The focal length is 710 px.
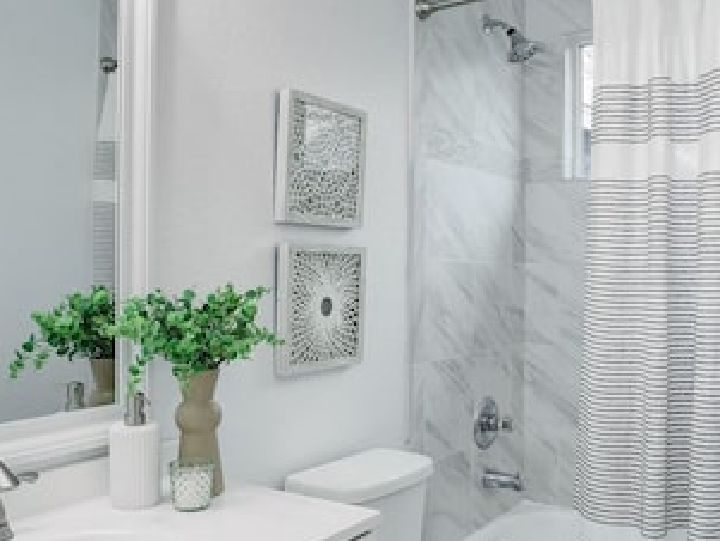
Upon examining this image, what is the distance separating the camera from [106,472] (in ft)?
4.52

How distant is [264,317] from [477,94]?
1273 millimetres

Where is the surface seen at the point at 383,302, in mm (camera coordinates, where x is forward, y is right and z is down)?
(2065, 76, 92)

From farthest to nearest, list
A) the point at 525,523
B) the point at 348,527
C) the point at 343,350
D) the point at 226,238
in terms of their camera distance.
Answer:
the point at 525,523 → the point at 343,350 → the point at 226,238 → the point at 348,527

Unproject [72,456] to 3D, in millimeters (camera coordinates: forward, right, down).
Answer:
(1328, -498, 326)

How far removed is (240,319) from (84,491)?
1.35 feet

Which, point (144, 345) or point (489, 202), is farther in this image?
point (489, 202)

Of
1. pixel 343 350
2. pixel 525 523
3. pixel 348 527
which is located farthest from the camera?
pixel 525 523

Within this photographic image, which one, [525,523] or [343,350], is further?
[525,523]

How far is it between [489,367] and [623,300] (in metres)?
0.82

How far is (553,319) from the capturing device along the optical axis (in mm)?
2776

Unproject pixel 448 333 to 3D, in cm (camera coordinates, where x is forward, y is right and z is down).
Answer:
(236, 30, 21)

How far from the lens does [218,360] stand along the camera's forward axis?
1.32 m

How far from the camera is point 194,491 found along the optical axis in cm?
130

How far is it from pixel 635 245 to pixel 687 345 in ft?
1.00

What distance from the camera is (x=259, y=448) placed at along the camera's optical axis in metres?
1.68

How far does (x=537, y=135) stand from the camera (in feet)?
9.33

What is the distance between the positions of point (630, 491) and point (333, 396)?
83 cm

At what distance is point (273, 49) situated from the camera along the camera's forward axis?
172 centimetres

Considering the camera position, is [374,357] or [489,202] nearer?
[374,357]

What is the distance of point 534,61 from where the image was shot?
2856mm

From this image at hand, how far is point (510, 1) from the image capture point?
9.02 feet

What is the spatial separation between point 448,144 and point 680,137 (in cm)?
77
